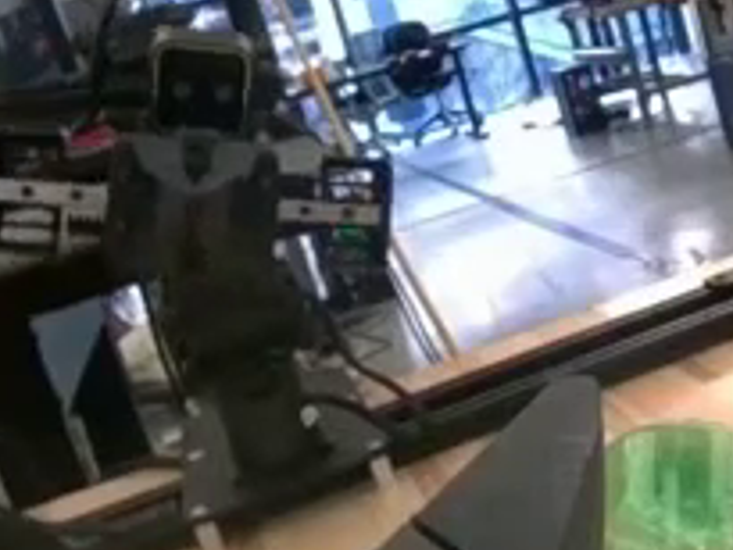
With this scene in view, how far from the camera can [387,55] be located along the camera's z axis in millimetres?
5573

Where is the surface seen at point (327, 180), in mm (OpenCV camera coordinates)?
(-16, -46, 573)

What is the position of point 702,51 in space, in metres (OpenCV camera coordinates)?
(1.565, -1.042, 5.204)

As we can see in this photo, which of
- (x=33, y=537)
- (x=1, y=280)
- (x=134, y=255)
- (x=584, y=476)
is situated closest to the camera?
(x=584, y=476)

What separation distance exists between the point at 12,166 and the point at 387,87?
5.16 m

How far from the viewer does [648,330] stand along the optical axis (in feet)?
2.60

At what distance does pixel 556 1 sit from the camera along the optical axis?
17.941 ft

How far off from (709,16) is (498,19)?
1053mm

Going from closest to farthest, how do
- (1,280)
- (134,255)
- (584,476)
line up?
(584,476)
(134,255)
(1,280)

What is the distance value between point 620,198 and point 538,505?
482.5 cm

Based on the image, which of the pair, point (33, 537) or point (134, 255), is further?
point (33, 537)

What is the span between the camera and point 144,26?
2.044 ft

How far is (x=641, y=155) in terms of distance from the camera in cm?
525.7

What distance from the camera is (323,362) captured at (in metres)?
0.78

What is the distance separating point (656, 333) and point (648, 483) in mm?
334

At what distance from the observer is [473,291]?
3.94 metres

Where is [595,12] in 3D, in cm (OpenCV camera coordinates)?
(110.6, -126.7, 545.6)

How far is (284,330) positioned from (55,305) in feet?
1.73

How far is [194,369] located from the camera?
0.72 m

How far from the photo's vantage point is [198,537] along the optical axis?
27.36 inches

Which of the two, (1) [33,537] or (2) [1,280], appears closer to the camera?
(1) [33,537]

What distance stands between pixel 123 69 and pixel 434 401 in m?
0.29

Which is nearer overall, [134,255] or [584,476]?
[584,476]
